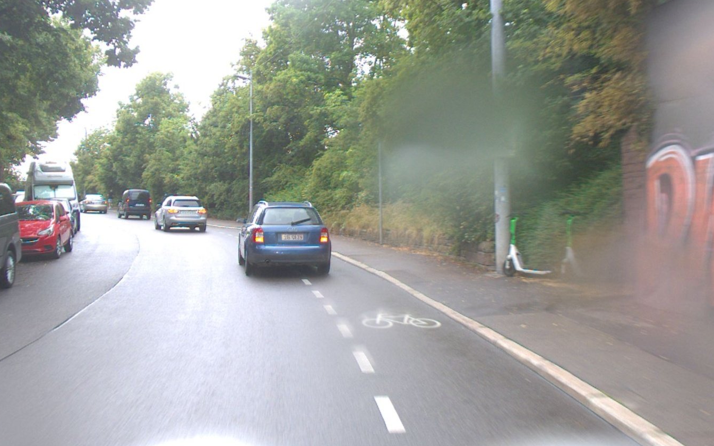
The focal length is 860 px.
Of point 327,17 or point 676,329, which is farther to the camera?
point 327,17

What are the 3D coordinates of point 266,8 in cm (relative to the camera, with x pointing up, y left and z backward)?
(975, 432, -4059)

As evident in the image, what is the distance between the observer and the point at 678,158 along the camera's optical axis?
34.6 feet

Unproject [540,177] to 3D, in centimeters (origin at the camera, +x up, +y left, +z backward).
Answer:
(84, -353, -1647)

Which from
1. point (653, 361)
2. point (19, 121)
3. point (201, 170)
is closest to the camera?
point (653, 361)

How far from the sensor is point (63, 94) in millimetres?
24822

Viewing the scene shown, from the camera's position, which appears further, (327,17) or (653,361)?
(327,17)

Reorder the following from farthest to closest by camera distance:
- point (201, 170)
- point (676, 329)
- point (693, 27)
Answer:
point (201, 170)
point (693, 27)
point (676, 329)

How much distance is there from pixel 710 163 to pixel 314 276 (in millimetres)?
8882

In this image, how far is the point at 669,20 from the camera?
35.7ft

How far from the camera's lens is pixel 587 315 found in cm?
1040

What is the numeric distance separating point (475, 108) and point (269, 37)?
33567mm

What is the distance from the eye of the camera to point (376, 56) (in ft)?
132

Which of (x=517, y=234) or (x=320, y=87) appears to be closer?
(x=517, y=234)

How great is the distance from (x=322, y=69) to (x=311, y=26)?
4574 millimetres

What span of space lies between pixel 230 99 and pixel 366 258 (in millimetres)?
36034

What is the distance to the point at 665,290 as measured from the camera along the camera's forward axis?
10554mm

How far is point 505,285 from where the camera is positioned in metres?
14.4

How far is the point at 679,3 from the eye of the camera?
34.7ft

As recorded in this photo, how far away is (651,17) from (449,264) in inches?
317

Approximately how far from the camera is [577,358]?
306 inches

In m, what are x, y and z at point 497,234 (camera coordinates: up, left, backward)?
(-0.22, -2.80, -17.06)

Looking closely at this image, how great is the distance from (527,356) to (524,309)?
3114mm
